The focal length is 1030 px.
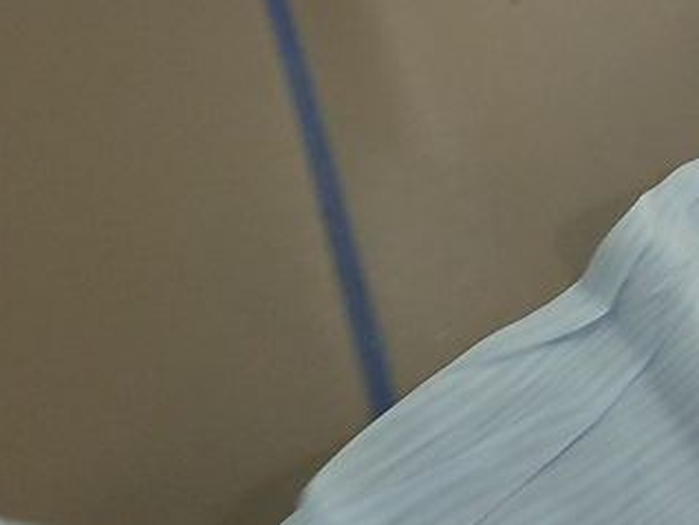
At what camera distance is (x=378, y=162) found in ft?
1.21

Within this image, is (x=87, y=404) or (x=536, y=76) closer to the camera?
(x=87, y=404)

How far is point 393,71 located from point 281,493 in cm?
17.7

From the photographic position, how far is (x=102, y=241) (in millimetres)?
322

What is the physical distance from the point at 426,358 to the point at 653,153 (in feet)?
0.49

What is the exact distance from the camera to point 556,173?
38.8 centimetres

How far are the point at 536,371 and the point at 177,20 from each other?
183 millimetres

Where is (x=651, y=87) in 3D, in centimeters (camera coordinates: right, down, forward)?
(13.1, -7.6, 43.3)

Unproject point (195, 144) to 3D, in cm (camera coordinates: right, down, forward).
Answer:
(-5.2, -4.0, 35.2)

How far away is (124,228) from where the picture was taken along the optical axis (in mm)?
326

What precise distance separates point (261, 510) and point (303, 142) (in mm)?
134

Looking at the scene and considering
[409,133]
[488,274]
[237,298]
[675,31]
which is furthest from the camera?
[675,31]

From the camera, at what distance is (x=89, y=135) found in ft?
1.12

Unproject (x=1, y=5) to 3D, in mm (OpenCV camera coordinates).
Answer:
(-121, -90, 365)

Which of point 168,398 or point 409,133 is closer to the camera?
point 168,398

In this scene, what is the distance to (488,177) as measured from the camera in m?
0.38

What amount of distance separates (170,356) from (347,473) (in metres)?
0.06

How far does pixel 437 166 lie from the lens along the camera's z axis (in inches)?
14.74

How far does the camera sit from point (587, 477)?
1.039ft

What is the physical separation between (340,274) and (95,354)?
0.08 m

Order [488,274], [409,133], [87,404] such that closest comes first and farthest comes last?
[87,404]
[488,274]
[409,133]

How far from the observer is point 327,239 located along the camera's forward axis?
34.4cm
